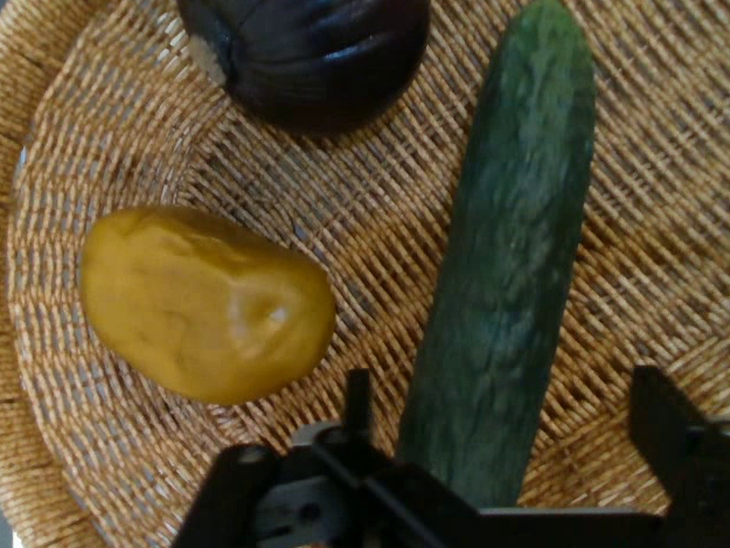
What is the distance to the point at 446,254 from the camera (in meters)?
0.214

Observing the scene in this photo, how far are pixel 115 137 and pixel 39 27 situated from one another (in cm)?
5.1

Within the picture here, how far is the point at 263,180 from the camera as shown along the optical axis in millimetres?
276

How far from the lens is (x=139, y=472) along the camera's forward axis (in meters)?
0.270

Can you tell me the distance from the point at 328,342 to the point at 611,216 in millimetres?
105

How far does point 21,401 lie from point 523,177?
0.617ft

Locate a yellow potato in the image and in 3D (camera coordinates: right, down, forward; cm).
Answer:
(206, 304), at (-5.1, 1.0, 22.9)

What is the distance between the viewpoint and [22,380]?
0.255 meters

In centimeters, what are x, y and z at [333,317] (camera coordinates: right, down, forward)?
(-1.1, 1.5, 24.8)

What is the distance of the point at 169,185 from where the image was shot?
0.283 metres

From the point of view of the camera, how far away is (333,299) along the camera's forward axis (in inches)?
9.87

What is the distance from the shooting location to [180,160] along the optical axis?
0.281 metres

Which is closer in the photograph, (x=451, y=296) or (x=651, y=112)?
(x=451, y=296)

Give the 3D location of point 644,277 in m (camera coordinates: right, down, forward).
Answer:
(0.092, 0.001, 0.234)

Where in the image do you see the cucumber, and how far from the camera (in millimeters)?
(509, 275), 196 millimeters

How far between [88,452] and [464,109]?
0.606 feet

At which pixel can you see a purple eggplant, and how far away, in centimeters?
(303, 53), 19.7 centimeters

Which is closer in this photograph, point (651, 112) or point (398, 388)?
point (651, 112)

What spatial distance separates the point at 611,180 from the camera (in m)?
0.237

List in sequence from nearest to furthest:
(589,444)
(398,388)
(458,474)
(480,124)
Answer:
(458,474), (480,124), (589,444), (398,388)
